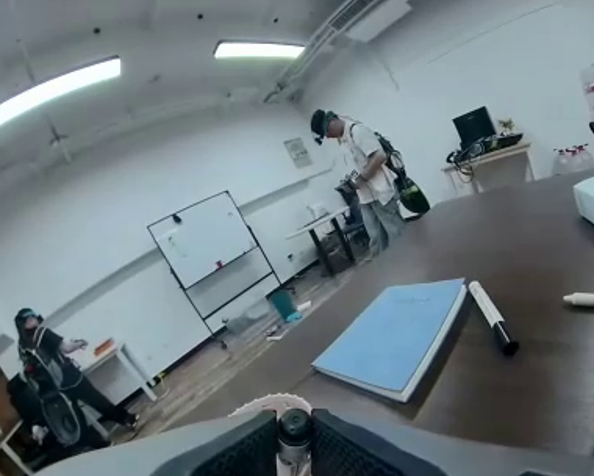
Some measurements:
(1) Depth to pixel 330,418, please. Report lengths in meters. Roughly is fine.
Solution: 0.08m
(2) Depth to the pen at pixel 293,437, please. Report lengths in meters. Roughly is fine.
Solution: 0.08m
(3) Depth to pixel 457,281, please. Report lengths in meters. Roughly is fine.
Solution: 0.31m
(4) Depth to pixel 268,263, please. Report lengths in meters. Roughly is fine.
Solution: 3.43m
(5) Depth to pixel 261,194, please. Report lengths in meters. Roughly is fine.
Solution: 3.66m
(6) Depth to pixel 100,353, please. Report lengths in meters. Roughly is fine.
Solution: 1.98m
